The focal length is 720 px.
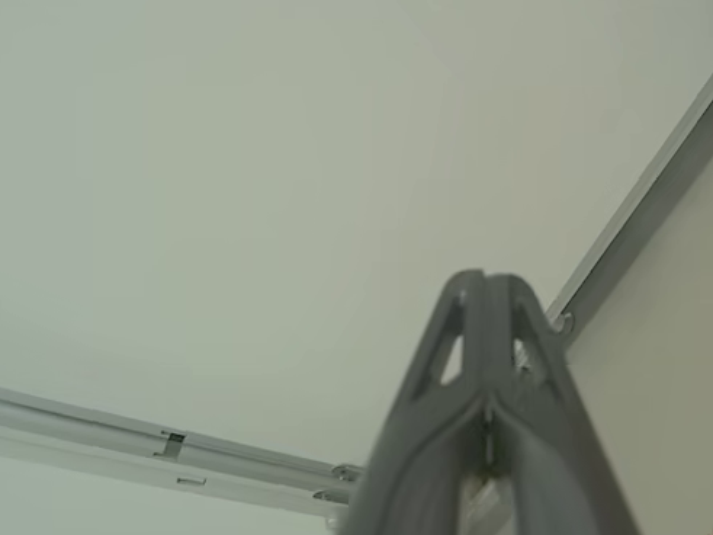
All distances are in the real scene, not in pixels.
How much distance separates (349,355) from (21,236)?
0.44 metres

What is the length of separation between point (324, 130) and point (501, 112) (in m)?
0.20

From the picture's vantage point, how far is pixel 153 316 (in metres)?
0.99

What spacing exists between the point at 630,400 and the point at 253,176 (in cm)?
52.7

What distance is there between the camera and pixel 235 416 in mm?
1110

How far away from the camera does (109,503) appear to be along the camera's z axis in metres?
0.98

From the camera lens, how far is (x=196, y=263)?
0.94 meters

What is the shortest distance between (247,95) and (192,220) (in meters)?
0.18

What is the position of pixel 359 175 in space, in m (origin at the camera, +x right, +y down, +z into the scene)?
(0.004, -0.109, 0.851)

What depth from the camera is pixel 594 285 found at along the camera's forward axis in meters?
1.00

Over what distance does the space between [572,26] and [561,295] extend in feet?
1.23

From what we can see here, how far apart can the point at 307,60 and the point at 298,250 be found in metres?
0.25

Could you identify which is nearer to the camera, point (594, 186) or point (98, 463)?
point (594, 186)

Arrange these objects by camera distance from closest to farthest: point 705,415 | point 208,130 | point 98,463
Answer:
1. point 705,415
2. point 208,130
3. point 98,463

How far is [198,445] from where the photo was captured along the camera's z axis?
1.13 metres

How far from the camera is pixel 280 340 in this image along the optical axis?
1014 mm

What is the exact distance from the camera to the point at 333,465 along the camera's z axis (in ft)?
3.86

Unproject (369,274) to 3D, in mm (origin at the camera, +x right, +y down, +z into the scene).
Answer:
(18, 9, 939)

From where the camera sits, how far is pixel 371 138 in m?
0.82

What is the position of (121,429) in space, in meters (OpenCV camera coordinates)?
(-0.342, 0.238, 1.121)

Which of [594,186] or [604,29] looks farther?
[594,186]

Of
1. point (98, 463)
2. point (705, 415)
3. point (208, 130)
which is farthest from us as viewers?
point (98, 463)
